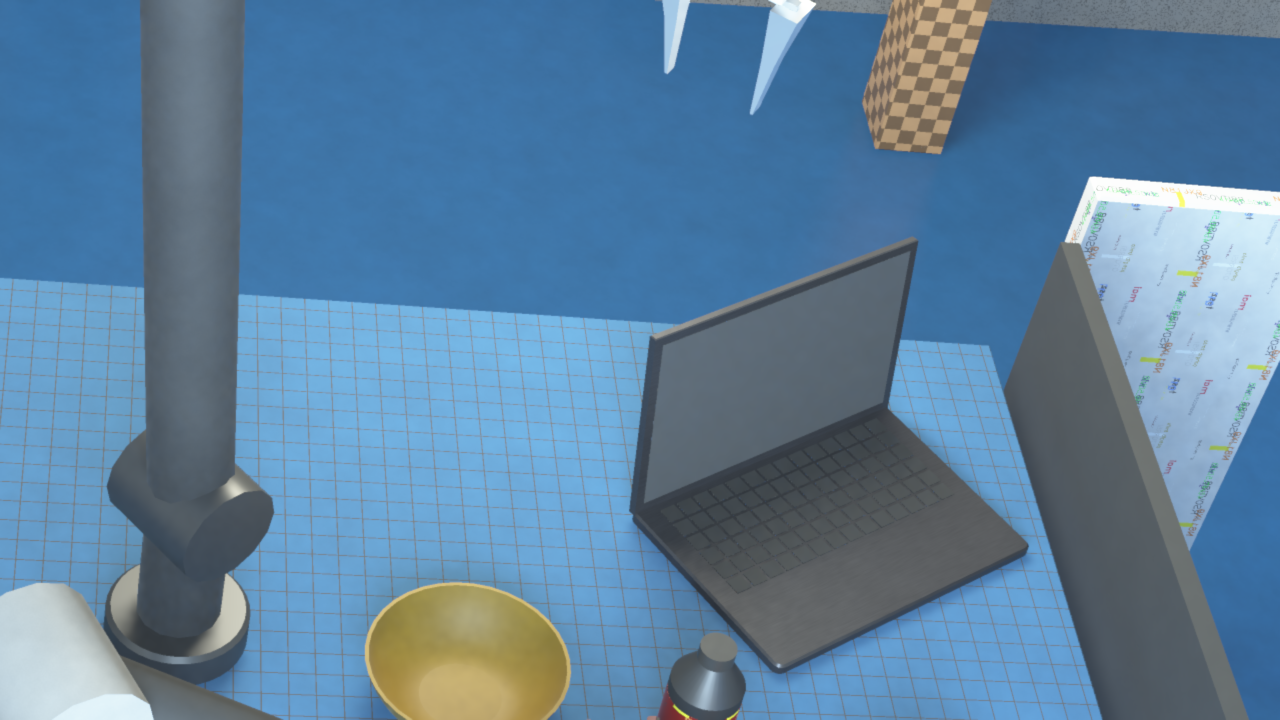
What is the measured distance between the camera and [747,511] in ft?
7.829

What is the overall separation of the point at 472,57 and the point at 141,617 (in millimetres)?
2296

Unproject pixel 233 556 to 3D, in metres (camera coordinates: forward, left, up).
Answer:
(2.068, 0.315, -0.152)

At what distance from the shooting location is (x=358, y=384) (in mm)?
2429

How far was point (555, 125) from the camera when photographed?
422.2 centimetres

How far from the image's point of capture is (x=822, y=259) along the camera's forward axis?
4101 mm

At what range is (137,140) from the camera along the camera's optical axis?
3998mm

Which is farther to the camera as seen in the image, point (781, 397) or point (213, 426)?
point (781, 397)

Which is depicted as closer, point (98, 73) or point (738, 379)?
point (738, 379)

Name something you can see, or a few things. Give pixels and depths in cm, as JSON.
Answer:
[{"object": "bottle", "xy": [705, 683], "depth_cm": 209.4}]

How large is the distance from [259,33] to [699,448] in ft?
6.836

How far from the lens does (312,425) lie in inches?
93.66

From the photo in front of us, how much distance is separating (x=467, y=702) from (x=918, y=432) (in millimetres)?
577

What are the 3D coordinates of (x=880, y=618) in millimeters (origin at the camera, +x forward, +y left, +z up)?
(2320, -209, -224)

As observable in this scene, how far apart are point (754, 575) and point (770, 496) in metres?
0.102

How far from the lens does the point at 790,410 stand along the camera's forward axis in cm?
242.8

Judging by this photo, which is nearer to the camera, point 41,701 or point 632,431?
point 41,701

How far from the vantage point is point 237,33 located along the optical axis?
5.643ft
